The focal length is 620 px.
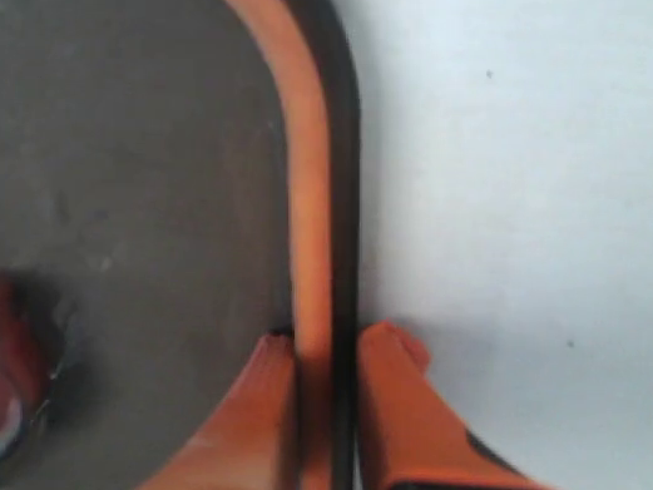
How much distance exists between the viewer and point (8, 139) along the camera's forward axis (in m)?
0.099

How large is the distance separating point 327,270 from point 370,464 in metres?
0.033

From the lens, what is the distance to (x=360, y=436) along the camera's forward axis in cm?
11.5

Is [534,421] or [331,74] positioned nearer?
[331,74]

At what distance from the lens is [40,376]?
0.389 feet

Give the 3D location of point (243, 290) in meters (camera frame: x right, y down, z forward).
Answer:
(-0.015, 0.008, 0.111)

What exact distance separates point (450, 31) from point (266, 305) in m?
0.056

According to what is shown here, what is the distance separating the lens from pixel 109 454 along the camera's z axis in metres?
0.130

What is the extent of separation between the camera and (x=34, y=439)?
0.127 m

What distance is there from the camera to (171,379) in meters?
0.121

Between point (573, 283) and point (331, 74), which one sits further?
point (573, 283)

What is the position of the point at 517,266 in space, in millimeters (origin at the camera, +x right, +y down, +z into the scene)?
(34, 4, 110)

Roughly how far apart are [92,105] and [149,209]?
1.9cm

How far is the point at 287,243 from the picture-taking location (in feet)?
0.350

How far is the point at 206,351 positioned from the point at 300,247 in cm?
3.5

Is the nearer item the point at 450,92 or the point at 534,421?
the point at 450,92

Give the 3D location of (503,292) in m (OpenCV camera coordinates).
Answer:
(0.032, 0.009, 0.113)

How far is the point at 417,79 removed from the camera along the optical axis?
9.5cm

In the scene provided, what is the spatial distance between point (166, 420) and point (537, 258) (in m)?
0.078

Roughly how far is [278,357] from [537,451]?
6.1 cm

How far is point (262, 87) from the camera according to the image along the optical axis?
9.5cm
